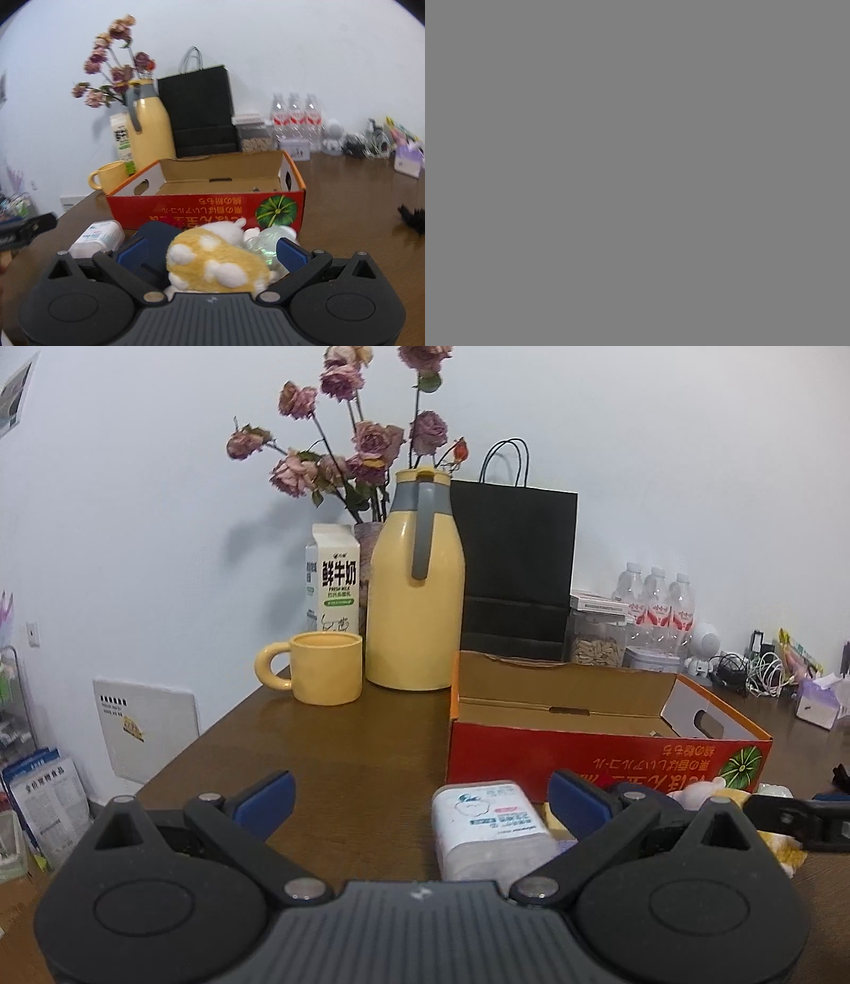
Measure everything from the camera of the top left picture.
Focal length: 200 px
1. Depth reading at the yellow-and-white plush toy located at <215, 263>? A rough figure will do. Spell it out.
sixteen centimetres
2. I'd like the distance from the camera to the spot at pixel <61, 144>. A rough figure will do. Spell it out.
ninety-one centimetres
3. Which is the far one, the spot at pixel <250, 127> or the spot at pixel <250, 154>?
the spot at pixel <250, 127>
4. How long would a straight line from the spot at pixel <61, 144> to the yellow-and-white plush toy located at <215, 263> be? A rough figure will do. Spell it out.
one hundred twenty-three centimetres
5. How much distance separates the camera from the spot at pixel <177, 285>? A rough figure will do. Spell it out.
seventeen centimetres
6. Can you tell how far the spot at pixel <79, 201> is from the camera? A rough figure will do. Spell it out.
one hundred five centimetres
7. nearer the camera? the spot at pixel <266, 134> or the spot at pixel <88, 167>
the spot at pixel <266, 134>
